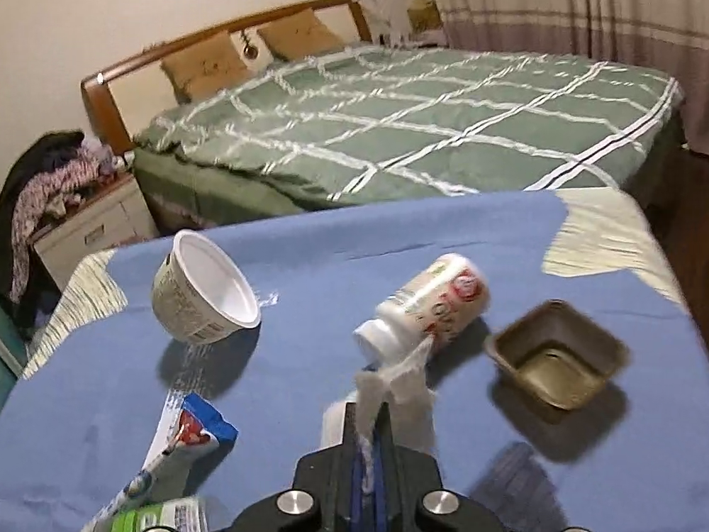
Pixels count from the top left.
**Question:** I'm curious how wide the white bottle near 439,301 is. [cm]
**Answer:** Close to 4.4cm.

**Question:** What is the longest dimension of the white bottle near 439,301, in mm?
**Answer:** That's around 90mm.

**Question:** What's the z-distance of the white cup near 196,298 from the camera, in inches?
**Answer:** About 11.2in from the camera.

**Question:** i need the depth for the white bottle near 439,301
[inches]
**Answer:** Approximately 10.4in.

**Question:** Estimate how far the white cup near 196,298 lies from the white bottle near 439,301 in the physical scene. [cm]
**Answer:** That's roughly 16.3cm.

